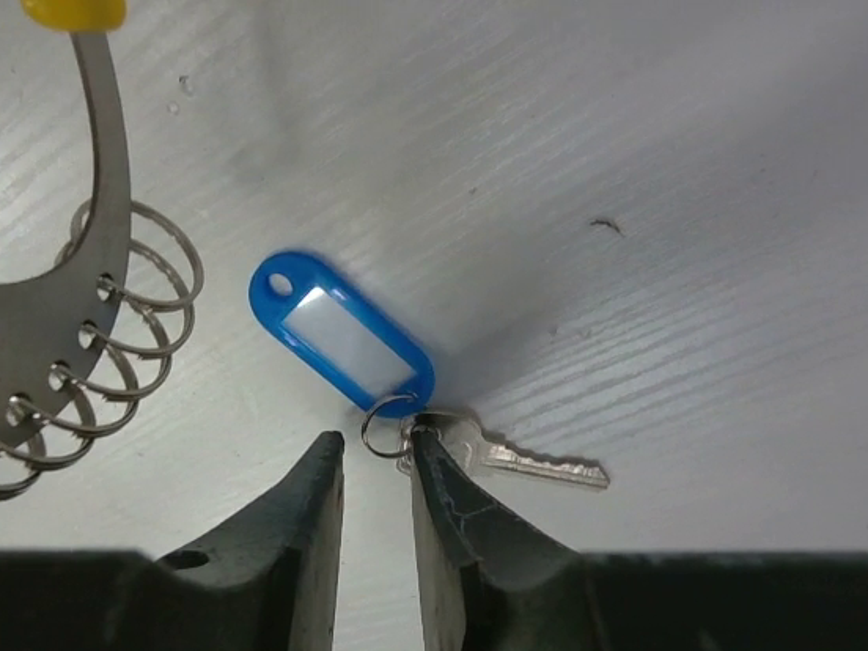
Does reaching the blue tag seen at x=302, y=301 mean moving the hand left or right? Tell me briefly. My answer: left.
